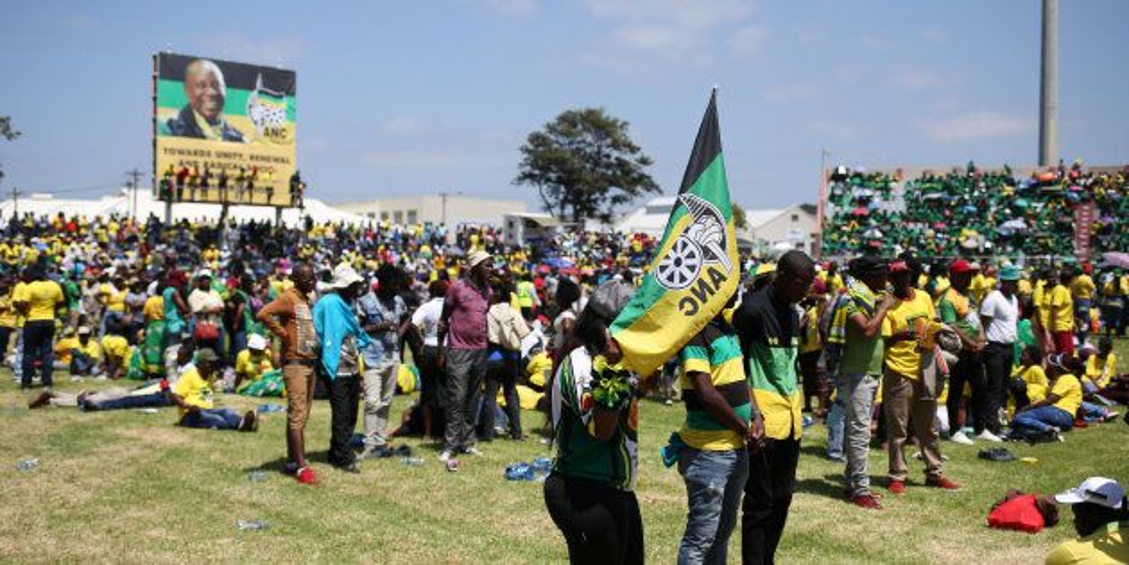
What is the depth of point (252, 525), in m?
6.461
